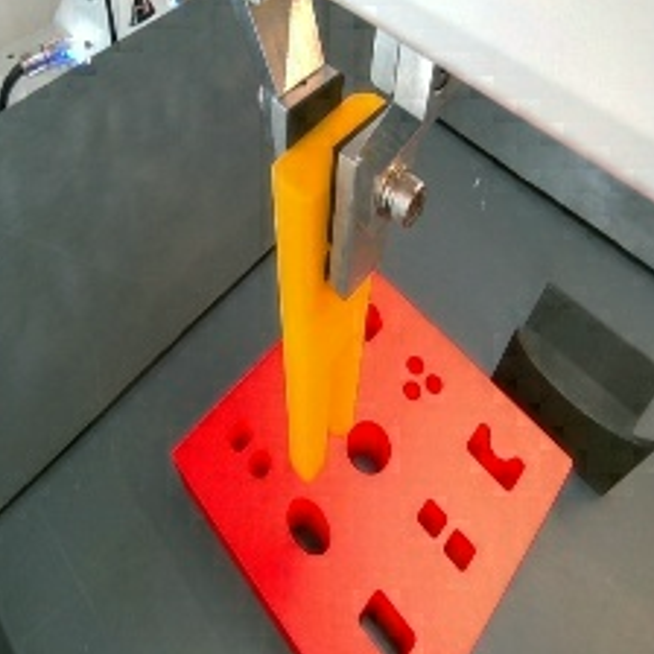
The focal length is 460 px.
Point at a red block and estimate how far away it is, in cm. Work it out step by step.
Position in the image: (383, 573)
Endpoints: (270, 612), (495, 387)
Apparent size = √((495 - 270)² + (612 - 387)²) = 318 px
Actual size ≈ 23.0 cm
Depth = focal length · actual size / apparent size = 460 · 23.0 / 318 = 33.3 cm
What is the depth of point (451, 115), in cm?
62.1
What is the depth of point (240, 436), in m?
0.386
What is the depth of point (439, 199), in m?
0.563
